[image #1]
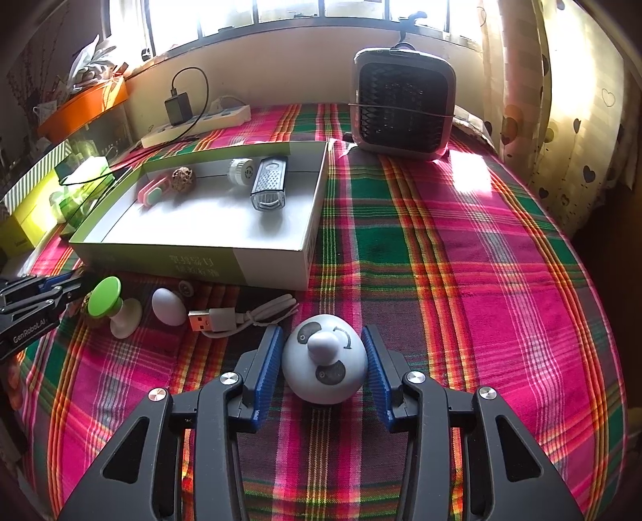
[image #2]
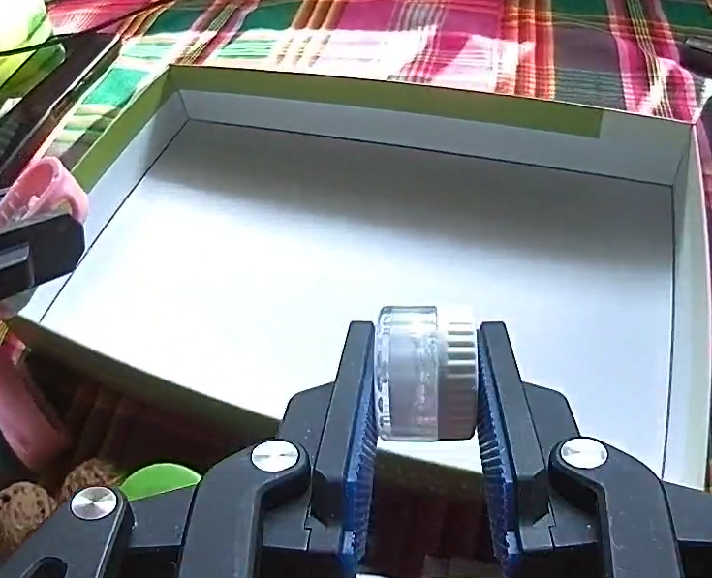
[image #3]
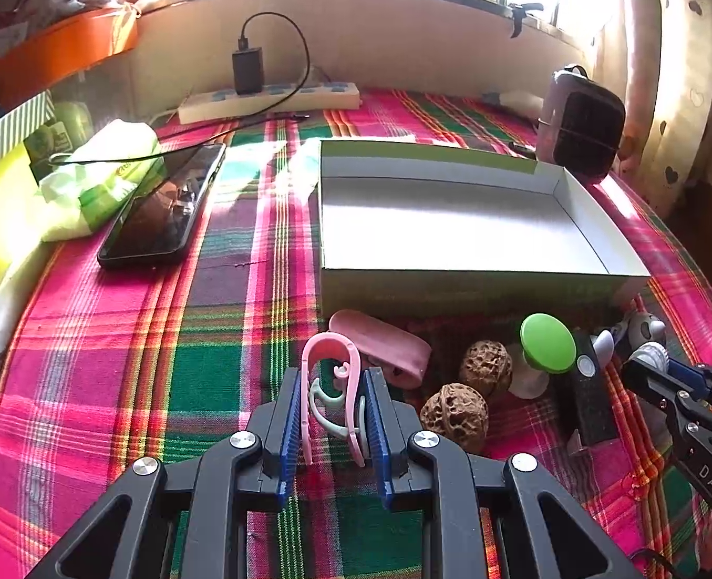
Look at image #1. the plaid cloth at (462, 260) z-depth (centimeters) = 16
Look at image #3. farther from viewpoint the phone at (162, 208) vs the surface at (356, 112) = surface at (356, 112)
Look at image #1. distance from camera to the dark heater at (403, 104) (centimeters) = 20
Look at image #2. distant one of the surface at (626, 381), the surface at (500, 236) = surface at (500, 236)
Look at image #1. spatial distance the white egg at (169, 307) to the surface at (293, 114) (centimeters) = 43
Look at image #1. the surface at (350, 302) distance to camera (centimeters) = 14
